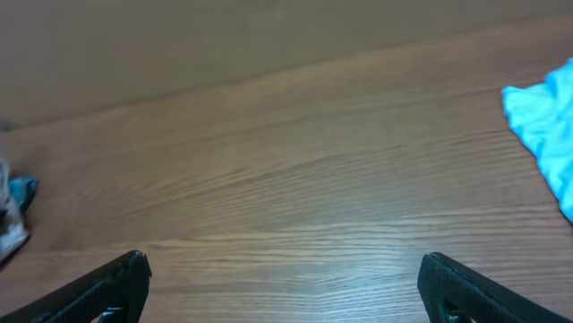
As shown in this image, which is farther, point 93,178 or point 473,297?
point 93,178

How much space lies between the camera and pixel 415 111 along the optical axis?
0.484 m

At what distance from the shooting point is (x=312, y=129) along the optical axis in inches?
20.61

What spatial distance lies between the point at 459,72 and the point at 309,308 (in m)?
0.463

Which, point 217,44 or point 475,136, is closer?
point 475,136

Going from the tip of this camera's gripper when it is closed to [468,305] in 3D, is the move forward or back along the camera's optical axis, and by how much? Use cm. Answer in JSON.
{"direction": "back", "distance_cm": 2.3}

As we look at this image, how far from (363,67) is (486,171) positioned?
0.301 metres

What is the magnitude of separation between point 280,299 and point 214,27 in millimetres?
499

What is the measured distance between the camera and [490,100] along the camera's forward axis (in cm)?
45.8

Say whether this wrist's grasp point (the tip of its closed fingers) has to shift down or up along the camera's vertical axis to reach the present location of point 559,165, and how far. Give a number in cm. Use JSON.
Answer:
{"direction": "up", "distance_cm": 2.8}

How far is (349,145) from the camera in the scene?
18.91 inches

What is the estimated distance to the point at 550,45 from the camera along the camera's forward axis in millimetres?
488

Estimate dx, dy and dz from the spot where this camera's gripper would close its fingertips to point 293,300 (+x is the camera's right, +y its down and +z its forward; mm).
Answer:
(12, 142, 272)

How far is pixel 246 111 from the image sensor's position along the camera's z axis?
600 millimetres

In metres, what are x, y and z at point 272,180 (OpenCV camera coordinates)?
(-0.019, 0.034, 0.482)

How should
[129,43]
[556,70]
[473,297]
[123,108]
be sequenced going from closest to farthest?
[473,297] → [556,70] → [129,43] → [123,108]

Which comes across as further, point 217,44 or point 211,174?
point 217,44

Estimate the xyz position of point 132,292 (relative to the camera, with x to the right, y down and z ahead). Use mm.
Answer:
(-45, 39, 85)

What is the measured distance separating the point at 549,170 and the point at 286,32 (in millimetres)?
476

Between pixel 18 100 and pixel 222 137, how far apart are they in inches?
23.43

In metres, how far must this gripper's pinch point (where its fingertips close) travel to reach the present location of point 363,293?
0.301

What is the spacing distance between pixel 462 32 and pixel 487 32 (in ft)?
0.136

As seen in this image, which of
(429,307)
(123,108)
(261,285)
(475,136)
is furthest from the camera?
(123,108)

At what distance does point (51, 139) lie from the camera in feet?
2.445

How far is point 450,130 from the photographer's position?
1.461ft

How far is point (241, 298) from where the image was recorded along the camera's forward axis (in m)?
0.385

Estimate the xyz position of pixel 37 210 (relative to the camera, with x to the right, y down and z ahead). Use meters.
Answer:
(-0.513, 0.104, 0.598)
